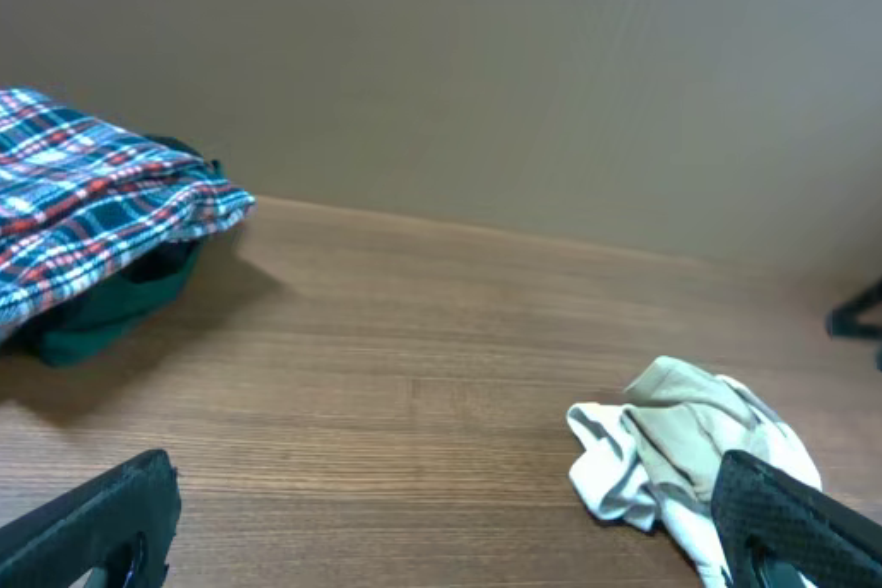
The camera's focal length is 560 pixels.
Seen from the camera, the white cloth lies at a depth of 311 millimetres.
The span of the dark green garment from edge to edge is 35 millimetres.
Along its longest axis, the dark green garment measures 112 millimetres.
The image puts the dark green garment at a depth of 325 millimetres.
